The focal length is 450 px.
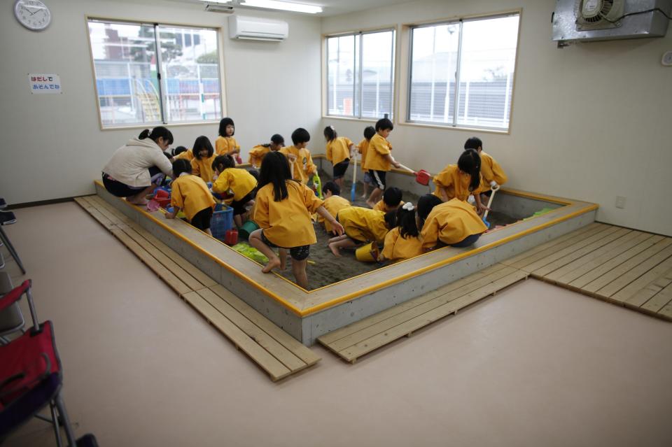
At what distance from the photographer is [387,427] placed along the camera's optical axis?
83.3 inches

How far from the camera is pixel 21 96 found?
5.95 meters

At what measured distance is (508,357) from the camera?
2680 millimetres

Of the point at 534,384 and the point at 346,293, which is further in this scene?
the point at 346,293

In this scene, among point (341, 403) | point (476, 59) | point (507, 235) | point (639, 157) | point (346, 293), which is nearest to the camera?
point (341, 403)

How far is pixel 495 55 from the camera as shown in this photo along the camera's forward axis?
241 inches

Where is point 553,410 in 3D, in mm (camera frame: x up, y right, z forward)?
(-940, 1093, 2244)

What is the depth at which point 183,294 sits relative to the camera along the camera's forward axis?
11.0 feet

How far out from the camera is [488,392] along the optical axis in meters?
2.37

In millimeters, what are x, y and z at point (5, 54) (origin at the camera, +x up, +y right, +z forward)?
(2182, -4269, 5773)

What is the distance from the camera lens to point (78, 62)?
6.31 meters

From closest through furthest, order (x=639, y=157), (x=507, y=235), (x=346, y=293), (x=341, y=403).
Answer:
(x=341, y=403)
(x=346, y=293)
(x=507, y=235)
(x=639, y=157)

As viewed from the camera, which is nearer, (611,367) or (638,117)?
(611,367)

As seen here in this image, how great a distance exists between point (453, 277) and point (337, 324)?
1.21 meters

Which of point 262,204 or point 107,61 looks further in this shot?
point 107,61

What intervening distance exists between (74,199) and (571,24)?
684 cm

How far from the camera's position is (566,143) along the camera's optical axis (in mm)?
5434

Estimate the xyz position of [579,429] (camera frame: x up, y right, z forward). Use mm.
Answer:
(-979, 1156, 2115)

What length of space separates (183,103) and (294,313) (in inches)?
235

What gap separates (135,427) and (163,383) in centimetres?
33

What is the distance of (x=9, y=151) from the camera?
236 inches

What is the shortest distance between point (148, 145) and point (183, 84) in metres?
2.97

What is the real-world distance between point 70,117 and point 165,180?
1.73 metres
